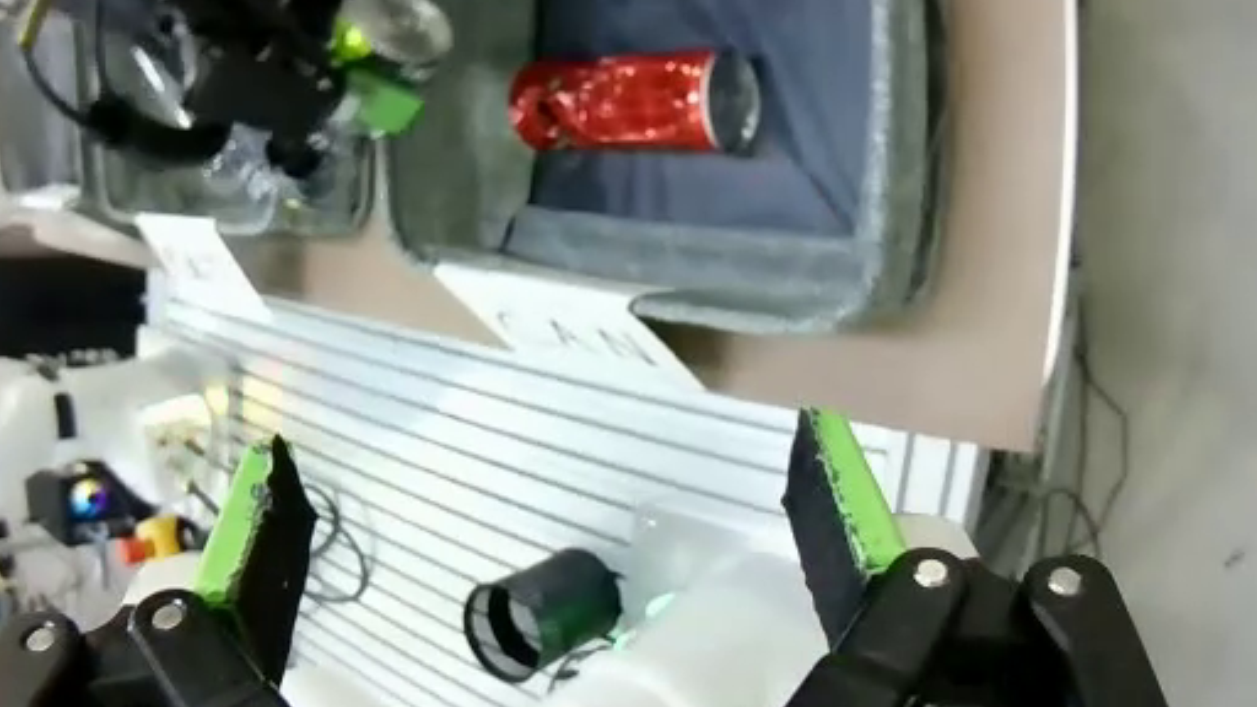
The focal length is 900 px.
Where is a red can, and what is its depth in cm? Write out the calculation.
Location: (691, 101)
Endpoints: (634, 55), (634, 148)
Size in pixels = 148 − 55 = 93 px
True size ≈ 4.6 cm
Distance from the camera = focal length × true size ÷ size in pixels = 900 × 4.6 ÷ 93 = 44.5 cm
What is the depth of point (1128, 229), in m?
1.047
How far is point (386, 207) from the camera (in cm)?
49.8
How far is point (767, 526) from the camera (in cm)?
58.6
